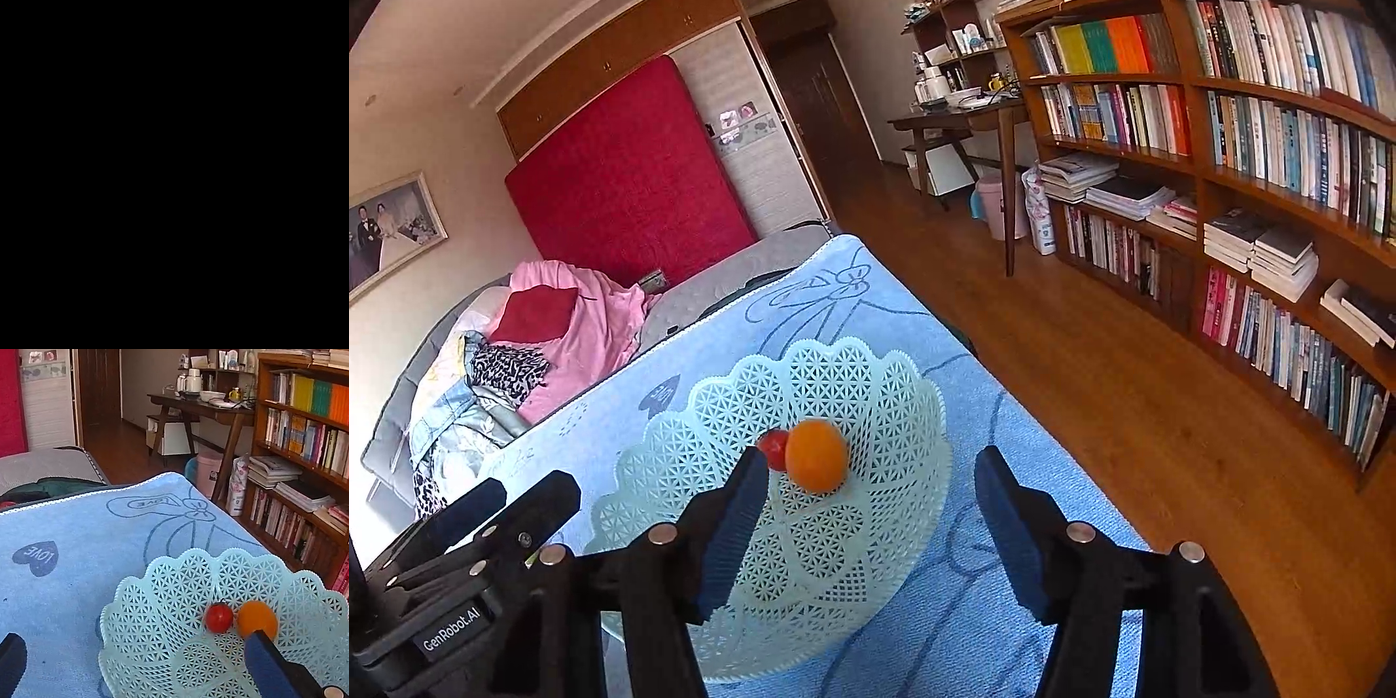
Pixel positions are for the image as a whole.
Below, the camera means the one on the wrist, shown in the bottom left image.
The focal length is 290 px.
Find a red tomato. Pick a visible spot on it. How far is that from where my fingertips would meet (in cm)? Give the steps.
Where the fingertips would meet: at (134, 629), depth ~ 13.1 cm
Red tomato: at (218, 617), depth ~ 24.8 cm
Forward = object depth - fingertip depth = 24.8 - 13.1 = 11.7 cm
Right of the fingertips ~ 7.5 cm
Down from the fingertips ~ 2.1 cm
Distance = sqrt(forward**2 + right**2 + down**2) = sqrt(11.7**2 + 7.5**2 + 2.1**2) = 14.1 cm
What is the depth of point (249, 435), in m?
1.800
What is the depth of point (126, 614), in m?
0.224
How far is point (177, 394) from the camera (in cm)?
201.8
